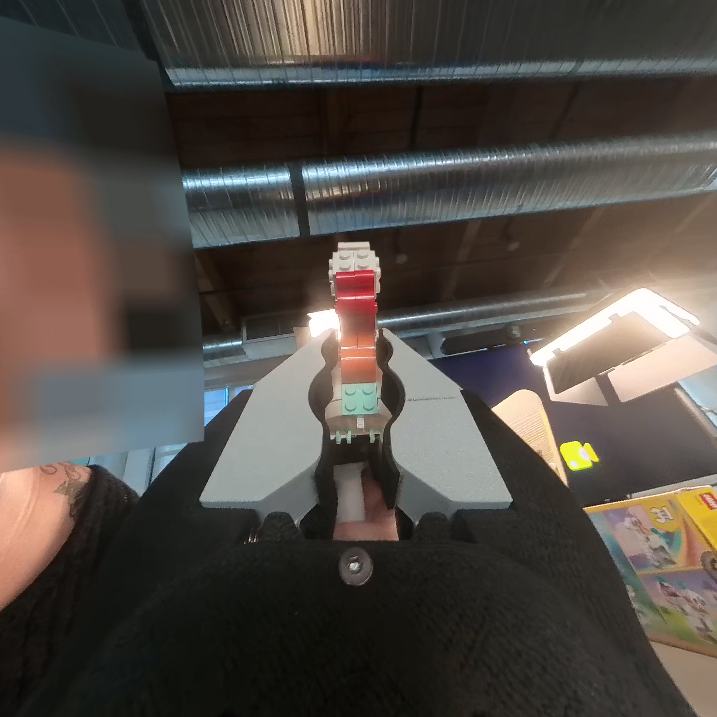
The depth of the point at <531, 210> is 7ft.
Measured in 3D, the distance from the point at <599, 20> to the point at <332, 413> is 8ft.
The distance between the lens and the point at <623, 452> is 5ft.
